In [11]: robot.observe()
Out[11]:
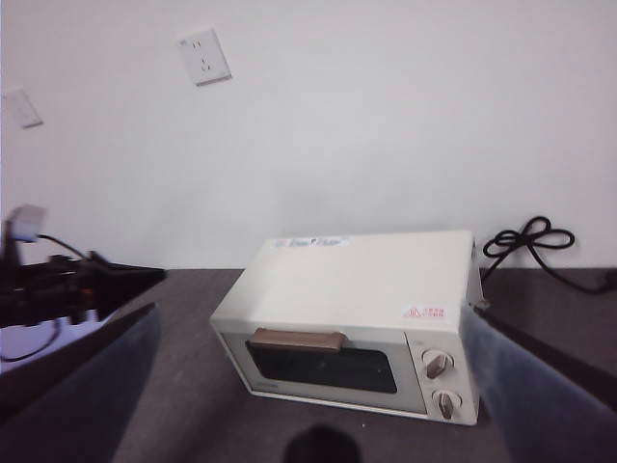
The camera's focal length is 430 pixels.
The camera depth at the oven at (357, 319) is 0.55 m.
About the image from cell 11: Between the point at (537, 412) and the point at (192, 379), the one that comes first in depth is the point at (537, 412).
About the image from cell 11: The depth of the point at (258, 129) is 0.88 m.
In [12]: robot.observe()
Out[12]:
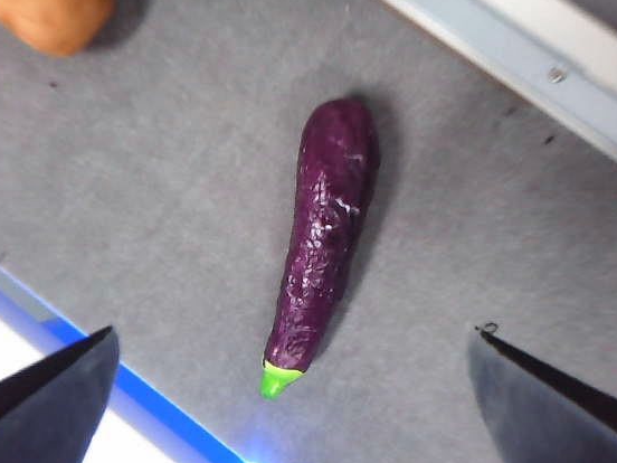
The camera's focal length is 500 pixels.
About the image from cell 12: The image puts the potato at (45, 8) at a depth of 0.24 m.
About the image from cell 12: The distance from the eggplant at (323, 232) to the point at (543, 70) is 0.12 m.
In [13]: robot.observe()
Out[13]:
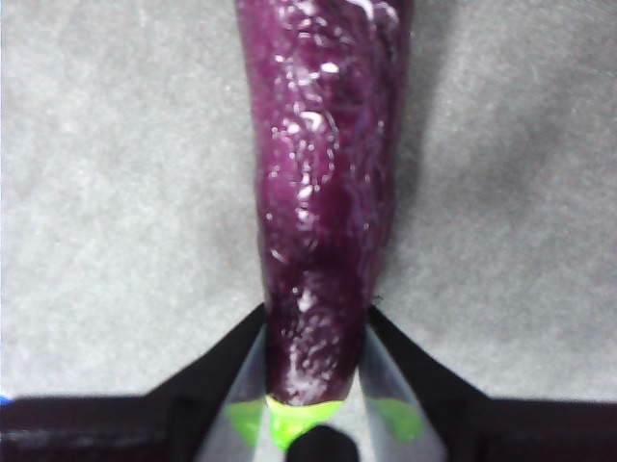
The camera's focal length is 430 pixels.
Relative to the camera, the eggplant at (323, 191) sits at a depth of 0.09 m.
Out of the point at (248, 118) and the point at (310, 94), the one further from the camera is the point at (248, 118).
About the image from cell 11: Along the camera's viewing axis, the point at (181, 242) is 1.16 m out.
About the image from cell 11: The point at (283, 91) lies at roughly 0.82 m from the camera.
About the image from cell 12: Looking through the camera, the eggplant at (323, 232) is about 0.26 m away.
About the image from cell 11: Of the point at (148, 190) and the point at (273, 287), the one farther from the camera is the point at (148, 190).
